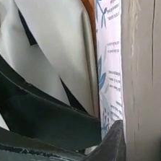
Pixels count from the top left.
What depth would a depth sensor at the camera report for pixel (63,32)? In inches, please. 10.2 inches
what depth is pixel (66,100) at
In inches, please. 11.0 inches
Camera-to-pixel (66,160) range? In inches, please. 7.4 inches
how far away is pixel (66,100) from pixel (43,95)
In inches, please. 1.6 inches
How far off is pixel (45,110) from whoever took this picture? In inches, please. 9.5 inches
Of the two, pixel (160,74) and pixel (69,27), which is closest to the camera? pixel (160,74)
